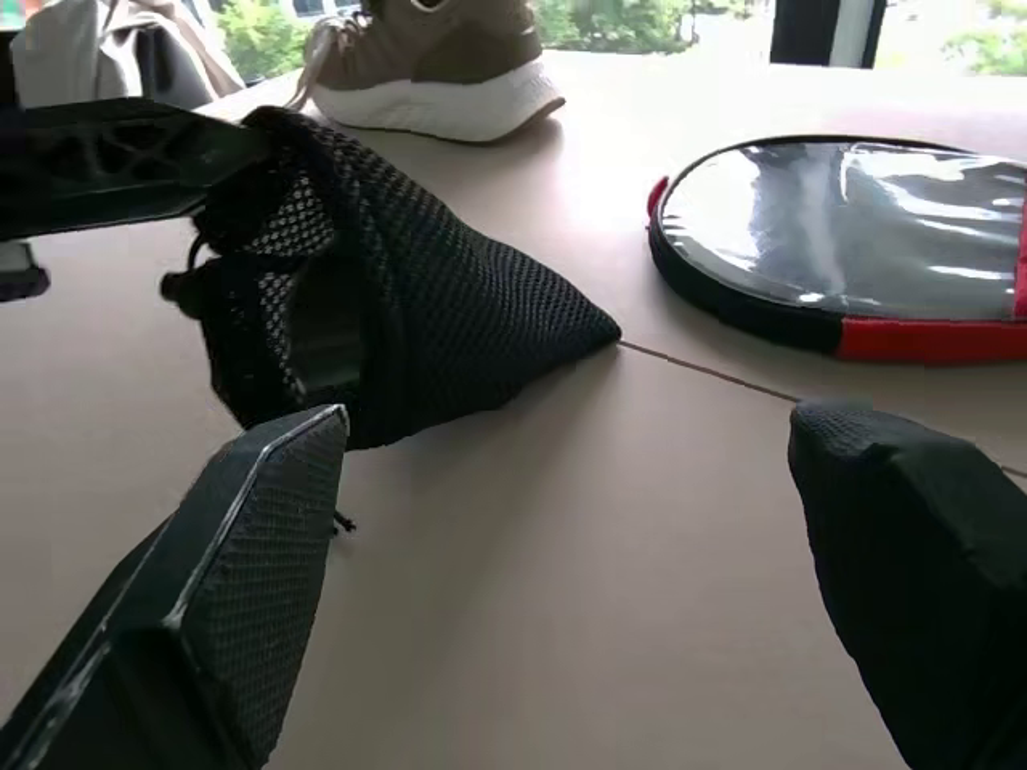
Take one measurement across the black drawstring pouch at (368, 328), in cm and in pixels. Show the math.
Actual size ≈ 10.3 cm
Opposite edges: (198, 215), (488, 408)
Size in the image = √((488 - 198)² + (408 - 215)²) = 348 px
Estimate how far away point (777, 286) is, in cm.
24.9
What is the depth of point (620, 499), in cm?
19.5
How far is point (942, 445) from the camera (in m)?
0.070
